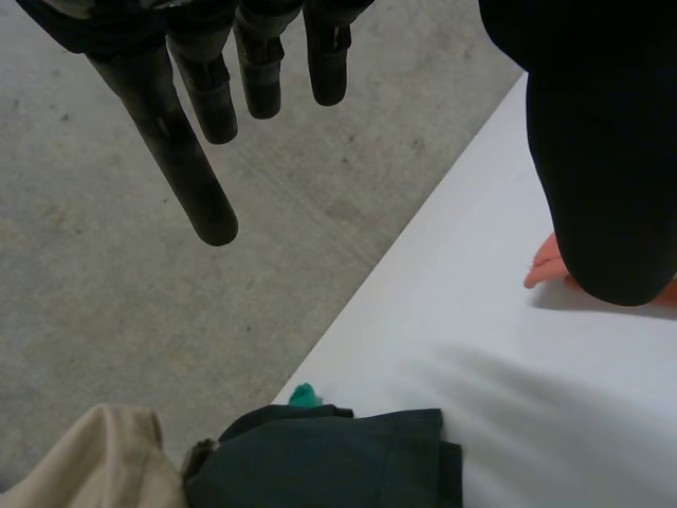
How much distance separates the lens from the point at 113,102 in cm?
59.1

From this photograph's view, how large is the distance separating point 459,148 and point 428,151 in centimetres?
6.2

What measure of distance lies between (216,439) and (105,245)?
0.331m

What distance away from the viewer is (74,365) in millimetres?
576

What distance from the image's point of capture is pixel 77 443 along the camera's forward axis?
242 mm

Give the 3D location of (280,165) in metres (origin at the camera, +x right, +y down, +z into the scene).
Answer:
(-0.093, -0.146, 0.659)

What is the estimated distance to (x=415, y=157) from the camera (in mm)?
724

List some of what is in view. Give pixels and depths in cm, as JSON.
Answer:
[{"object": "dark garment", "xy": [329, 460], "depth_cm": 24.4}]

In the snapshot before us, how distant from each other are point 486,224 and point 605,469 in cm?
30.2

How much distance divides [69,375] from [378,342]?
0.437 meters

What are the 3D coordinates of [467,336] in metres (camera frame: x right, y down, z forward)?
(0.107, 0.066, 0.348)

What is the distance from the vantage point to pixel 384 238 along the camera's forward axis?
707mm

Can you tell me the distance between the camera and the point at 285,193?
0.660 metres

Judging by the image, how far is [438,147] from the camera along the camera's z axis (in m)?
0.737

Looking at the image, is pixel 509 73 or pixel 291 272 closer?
pixel 291 272

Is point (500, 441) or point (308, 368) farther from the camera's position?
point (308, 368)

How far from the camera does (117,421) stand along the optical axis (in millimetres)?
250

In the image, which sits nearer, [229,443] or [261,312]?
[229,443]
